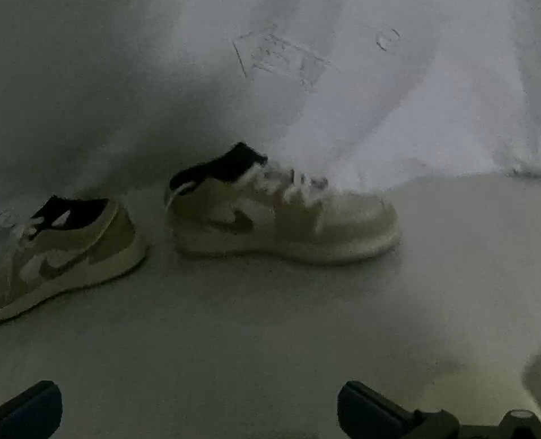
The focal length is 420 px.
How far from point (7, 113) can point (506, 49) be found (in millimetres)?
615

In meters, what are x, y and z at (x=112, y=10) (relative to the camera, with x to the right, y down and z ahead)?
(-0.160, -0.233, 0.393)

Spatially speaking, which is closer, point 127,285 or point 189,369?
point 189,369

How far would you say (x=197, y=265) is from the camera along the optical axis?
459mm

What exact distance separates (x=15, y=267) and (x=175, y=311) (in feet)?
0.653

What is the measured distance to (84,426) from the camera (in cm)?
29.2

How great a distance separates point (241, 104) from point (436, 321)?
31.1cm

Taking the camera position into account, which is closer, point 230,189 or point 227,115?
point 230,189

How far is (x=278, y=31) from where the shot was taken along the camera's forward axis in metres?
0.436

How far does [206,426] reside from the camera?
0.926 ft

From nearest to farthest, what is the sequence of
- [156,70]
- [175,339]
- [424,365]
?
[424,365] → [175,339] → [156,70]

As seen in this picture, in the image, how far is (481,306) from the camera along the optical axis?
13.13 inches

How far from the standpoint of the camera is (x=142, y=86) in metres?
0.445

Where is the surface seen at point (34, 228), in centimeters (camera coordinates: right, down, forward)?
(-26.6, 0.4, 42.6)

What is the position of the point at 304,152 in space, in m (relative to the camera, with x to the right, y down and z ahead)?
(0.042, -0.081, 0.507)

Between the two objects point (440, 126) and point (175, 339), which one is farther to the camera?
point (440, 126)

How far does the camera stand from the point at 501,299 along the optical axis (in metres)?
0.335

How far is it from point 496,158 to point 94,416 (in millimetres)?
560

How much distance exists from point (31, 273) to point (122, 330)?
132mm

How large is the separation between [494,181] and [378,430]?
498 mm

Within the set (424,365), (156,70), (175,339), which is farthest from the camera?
(156,70)

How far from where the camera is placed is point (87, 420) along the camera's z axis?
29.6cm

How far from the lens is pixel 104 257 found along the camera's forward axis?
0.436 metres
